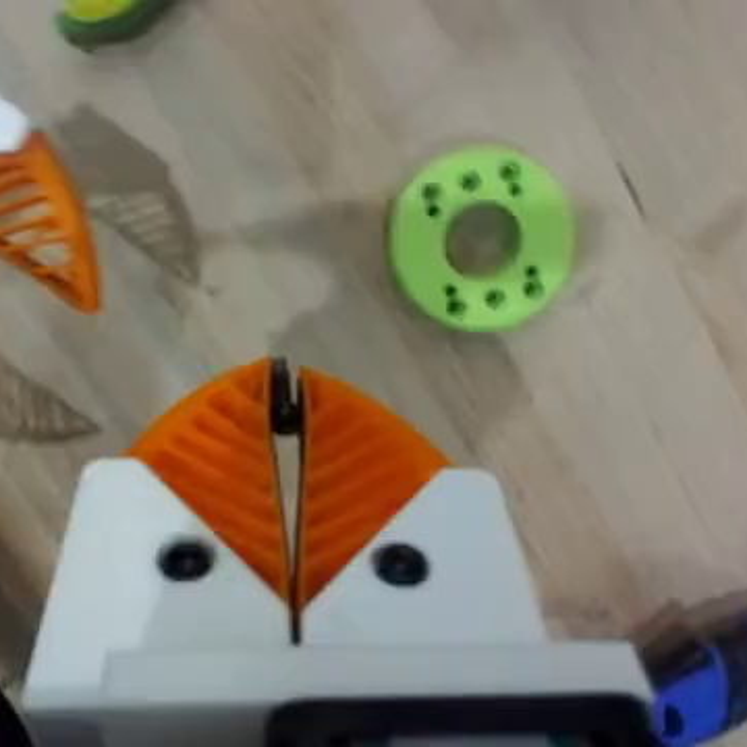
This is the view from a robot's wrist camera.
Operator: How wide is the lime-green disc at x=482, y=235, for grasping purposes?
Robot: 8.7 cm.
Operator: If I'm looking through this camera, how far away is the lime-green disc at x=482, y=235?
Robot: 38.4 cm.
